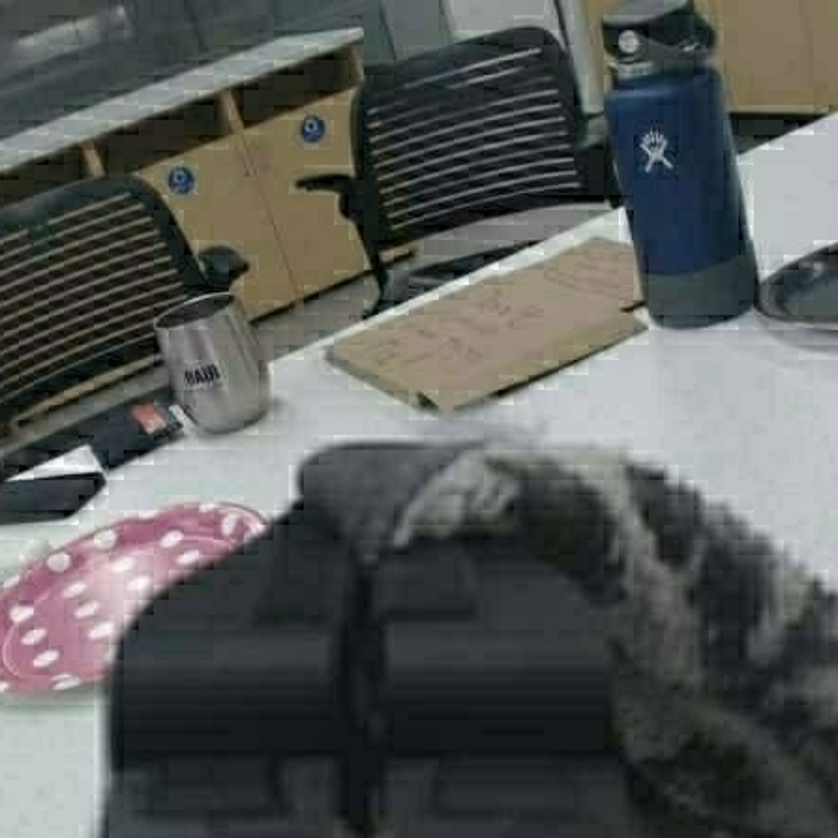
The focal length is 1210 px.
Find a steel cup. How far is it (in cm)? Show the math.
Pixel: (210, 362)
Endpoints: (193, 299), (236, 429)
Apparent size = √((236 - 193)² + (429 - 299)²) = 137 px
Physical size ≈ 11.5 cm
Distance from the camera = focal length · physical size / apparent size = 1210 · 11.5 / 137 = 101.6 cm
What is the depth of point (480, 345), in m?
0.952
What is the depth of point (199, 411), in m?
0.966
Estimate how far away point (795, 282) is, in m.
0.887
